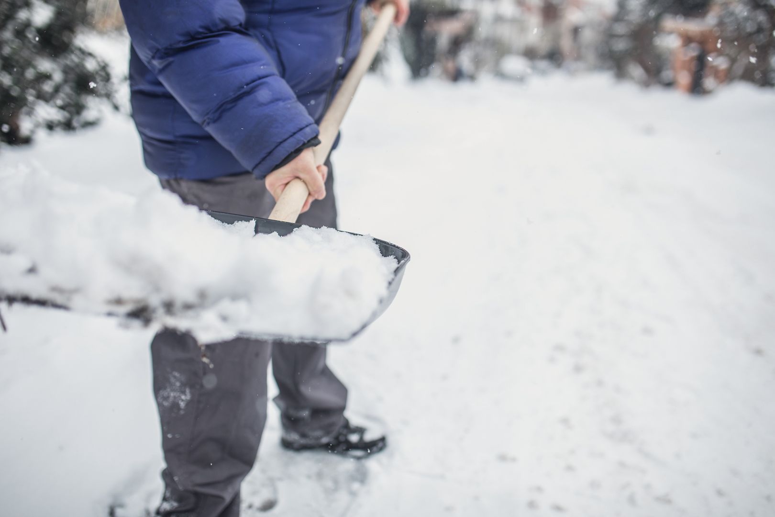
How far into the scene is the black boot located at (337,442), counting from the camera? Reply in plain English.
Looks like 1.47 meters.

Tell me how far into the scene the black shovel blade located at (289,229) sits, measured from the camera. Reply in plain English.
It's about 0.91 meters away.

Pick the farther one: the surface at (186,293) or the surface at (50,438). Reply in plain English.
The surface at (50,438) is farther.

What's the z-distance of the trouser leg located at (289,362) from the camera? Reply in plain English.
Looks like 1.39 meters.

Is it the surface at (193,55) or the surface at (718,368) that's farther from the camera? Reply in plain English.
The more distant is the surface at (718,368).

